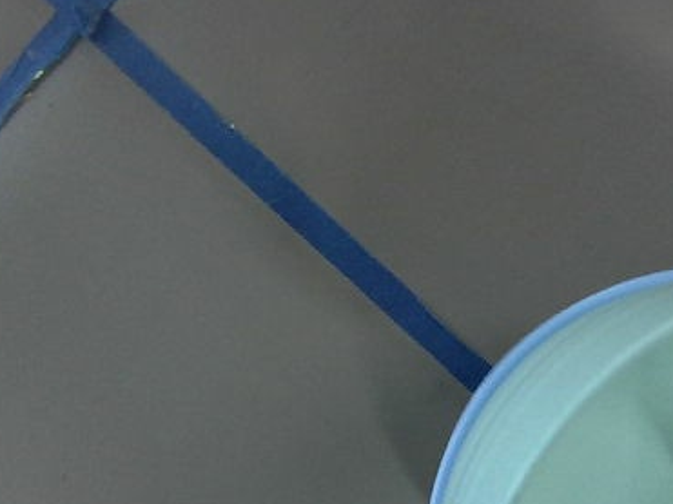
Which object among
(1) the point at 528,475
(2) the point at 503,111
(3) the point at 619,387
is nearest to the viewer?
(1) the point at 528,475

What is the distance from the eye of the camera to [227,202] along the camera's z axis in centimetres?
24.7

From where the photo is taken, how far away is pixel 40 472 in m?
0.250

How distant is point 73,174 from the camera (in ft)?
0.811

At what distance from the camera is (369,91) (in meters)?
0.245

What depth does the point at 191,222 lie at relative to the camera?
0.811 feet

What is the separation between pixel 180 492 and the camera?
0.249 m

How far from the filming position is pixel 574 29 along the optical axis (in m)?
0.244

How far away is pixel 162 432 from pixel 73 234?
0.203 ft

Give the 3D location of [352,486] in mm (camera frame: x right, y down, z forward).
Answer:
(5, 70, 248)

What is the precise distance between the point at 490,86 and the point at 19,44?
132mm

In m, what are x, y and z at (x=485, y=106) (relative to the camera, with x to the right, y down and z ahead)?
(0.043, -0.042, 0.245)

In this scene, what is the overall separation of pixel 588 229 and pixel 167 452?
0.140 m

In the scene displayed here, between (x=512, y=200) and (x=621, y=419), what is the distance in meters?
0.070

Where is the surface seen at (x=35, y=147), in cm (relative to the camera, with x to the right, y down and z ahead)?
(-8.4, -2.9, 24.7)

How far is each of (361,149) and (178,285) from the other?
2.58 inches

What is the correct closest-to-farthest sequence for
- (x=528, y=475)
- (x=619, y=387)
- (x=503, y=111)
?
1. (x=528, y=475)
2. (x=619, y=387)
3. (x=503, y=111)

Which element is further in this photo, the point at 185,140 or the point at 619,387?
the point at 185,140

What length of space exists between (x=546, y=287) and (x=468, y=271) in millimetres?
24

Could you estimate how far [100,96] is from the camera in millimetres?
247

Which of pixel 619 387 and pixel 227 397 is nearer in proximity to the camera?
pixel 619 387

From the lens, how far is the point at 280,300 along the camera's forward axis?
24.7 cm

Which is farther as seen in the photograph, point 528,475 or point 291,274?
point 291,274
